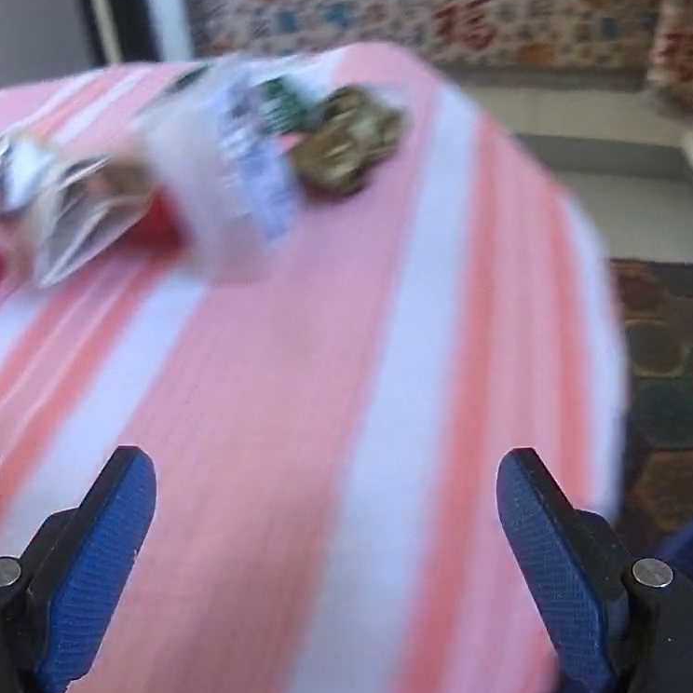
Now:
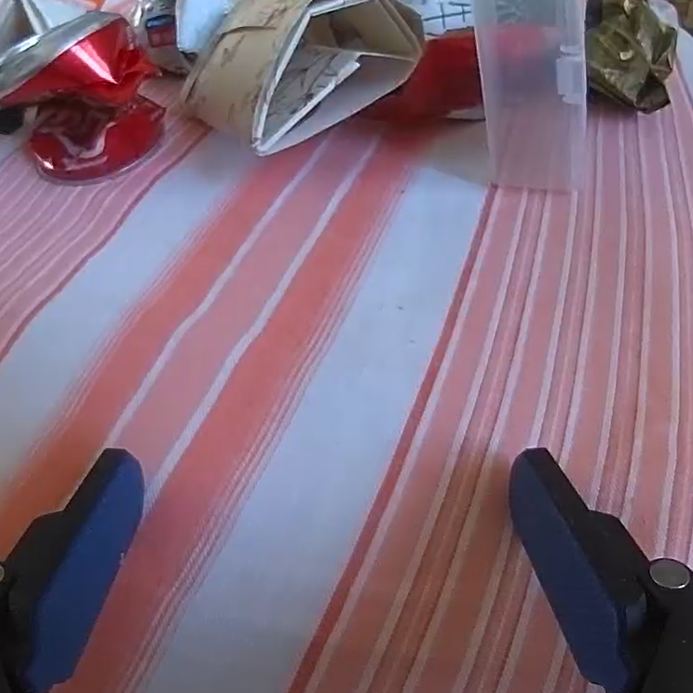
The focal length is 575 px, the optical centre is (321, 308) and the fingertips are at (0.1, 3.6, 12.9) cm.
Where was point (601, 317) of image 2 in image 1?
[257, 370]
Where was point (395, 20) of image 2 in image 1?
[129, 176]
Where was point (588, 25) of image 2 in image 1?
[312, 132]
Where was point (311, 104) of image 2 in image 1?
[74, 247]
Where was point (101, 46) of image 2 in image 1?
out of view
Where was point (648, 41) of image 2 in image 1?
[371, 129]
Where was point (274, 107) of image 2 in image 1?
[55, 251]
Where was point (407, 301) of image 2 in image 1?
[131, 378]
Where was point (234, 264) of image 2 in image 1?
[35, 362]
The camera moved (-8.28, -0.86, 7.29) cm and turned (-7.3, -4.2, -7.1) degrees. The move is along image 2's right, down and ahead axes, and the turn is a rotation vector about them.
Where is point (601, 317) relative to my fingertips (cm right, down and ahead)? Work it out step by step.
Match in image 1: (257, 370)
Lens distortion: too large to triangulate
Estimated depth ≈ 13.9 cm
Right of the camera ≈ 7.4 cm
Down from the camera ≈ 0.2 cm
Offset = (right, down, depth) - fingertips = (7.4, 0.2, 13.9) - (0.1, 3.6, 12.9) = (7.3, -3.4, 1.0) cm
Is that point where the fingertips would close? no
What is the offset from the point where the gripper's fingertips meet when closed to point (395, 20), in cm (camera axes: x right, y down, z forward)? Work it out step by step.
Match in image 1: (129, 176)
Lens distortion: too large to triangulate
Estimated depth ≈ 16.0 cm
Right of the camera ≈ 2.3 cm
Down from the camera ≈ -8.9 cm
Offset = (right, down, depth) - fingertips = (2.3, -8.9, 16.0) - (0.1, 3.6, 12.9) = (2.2, -12.5, 3.1) cm
Is that point where the fingertips would close? no
